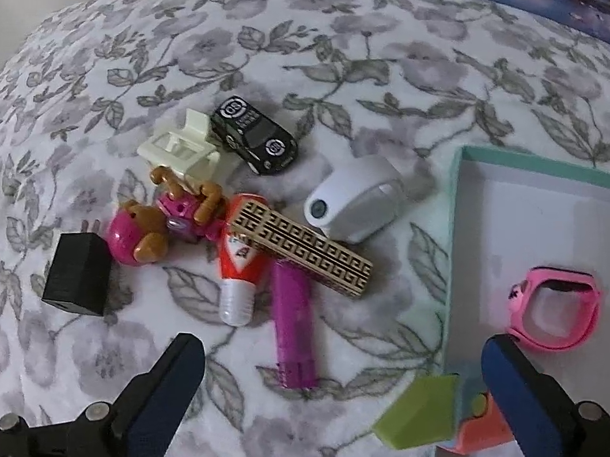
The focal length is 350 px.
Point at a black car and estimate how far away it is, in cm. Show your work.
Location: (256, 133)
Edges: (237, 155), (270, 118)
Apparent size = √((270 - 237)² + (155 - 118)²) = 50 px
Actual size ≈ 3.3 cm
Distance = focal length × actual size / apparent size = 350 × 3.3 / 50 = 23.1 cm
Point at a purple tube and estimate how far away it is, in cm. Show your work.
Location: (293, 326)
Edges: (273, 325), (313, 323)
Apparent size = √((313 - 273)² + (325 - 323)²) = 40 px
Actual size ≈ 2.1 cm
Distance = focal length × actual size / apparent size = 350 × 2.1 / 40 = 18.4 cm
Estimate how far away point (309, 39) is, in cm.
29.0
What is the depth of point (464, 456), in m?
0.160
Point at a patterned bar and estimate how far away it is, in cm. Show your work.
Location: (302, 250)
Edges: (235, 213), (367, 282)
Apparent size = √((367 - 235)² + (282 - 213)²) = 149 px
Actual size ≈ 8.0 cm
Distance = focal length × actual size / apparent size = 350 × 8.0 / 149 = 18.8 cm
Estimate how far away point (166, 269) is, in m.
0.209
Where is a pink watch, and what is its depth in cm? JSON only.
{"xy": [555, 307], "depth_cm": 18.8}
